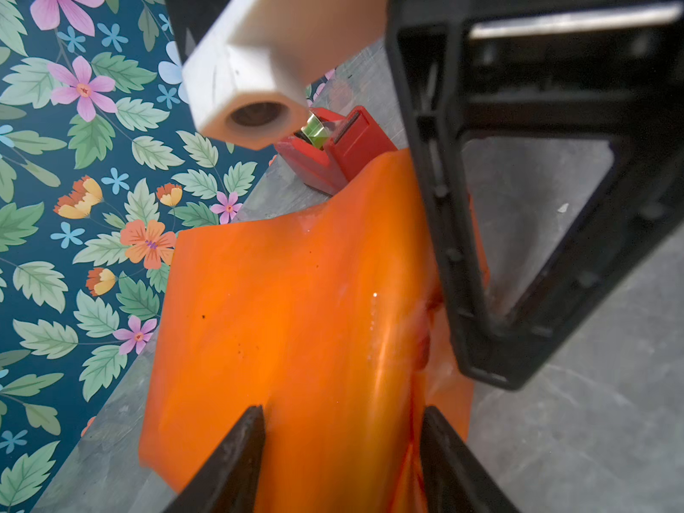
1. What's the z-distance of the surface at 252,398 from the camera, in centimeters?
10.7
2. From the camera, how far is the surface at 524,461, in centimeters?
10.9
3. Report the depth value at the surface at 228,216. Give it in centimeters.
52.4
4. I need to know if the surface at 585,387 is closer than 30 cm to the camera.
Yep
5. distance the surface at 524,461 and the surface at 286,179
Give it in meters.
0.429
